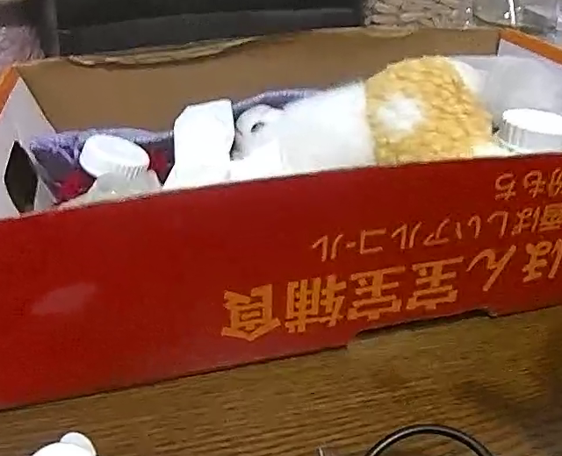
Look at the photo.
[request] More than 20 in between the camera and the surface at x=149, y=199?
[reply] Nope
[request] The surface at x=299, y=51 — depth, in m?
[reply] 0.405 m
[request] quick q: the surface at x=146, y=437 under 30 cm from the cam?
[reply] Yep
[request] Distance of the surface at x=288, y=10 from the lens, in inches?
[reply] 21.5 in
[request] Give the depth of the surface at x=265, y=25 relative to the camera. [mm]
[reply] 550 mm
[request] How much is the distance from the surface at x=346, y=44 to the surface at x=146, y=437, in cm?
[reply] 29.5 cm
